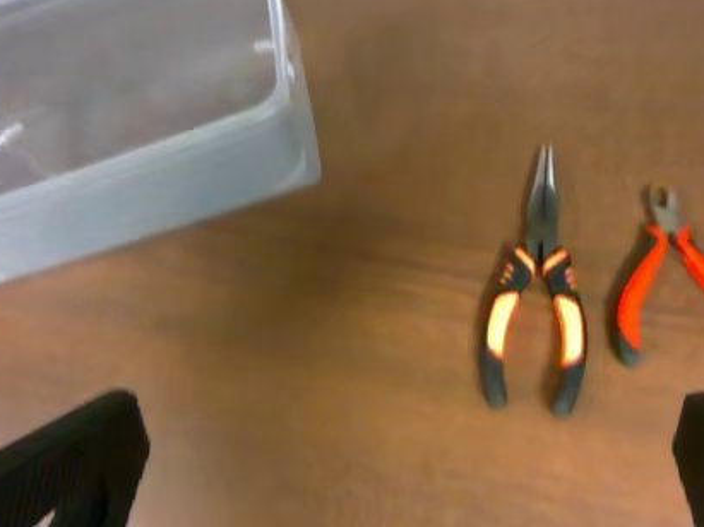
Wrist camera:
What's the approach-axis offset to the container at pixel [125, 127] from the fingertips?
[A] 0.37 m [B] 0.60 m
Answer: A
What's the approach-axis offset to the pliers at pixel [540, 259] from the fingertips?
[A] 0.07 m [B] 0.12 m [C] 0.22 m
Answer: C
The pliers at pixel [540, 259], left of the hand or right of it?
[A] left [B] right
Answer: B
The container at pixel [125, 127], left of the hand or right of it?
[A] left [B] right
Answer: A
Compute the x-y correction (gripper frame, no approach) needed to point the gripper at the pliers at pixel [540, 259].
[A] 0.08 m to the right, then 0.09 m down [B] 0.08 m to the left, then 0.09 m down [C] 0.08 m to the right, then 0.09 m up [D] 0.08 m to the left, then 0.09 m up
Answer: A
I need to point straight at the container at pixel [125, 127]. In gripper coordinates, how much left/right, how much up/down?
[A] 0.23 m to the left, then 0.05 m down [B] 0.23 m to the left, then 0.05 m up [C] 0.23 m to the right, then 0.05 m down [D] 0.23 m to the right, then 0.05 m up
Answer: A
